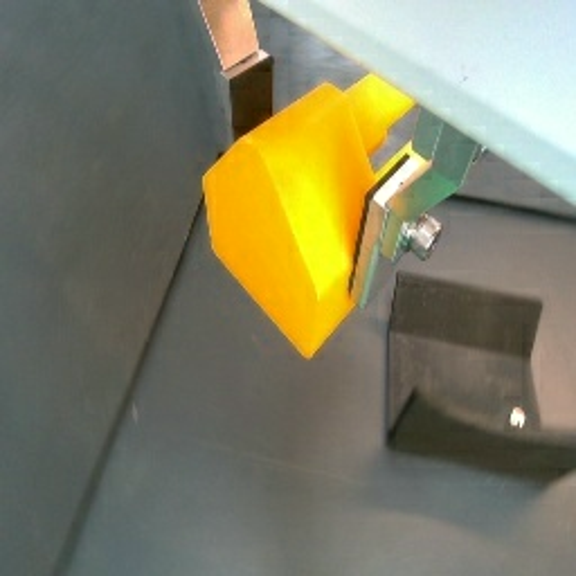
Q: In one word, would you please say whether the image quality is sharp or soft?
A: Soft
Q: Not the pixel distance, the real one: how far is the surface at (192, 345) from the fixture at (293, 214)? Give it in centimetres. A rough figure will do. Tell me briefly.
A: I'd say 21 cm.
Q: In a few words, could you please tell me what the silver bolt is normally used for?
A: Fastening parts together
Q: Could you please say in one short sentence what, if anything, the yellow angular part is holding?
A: The yellow angular part is not visibly holding anything.
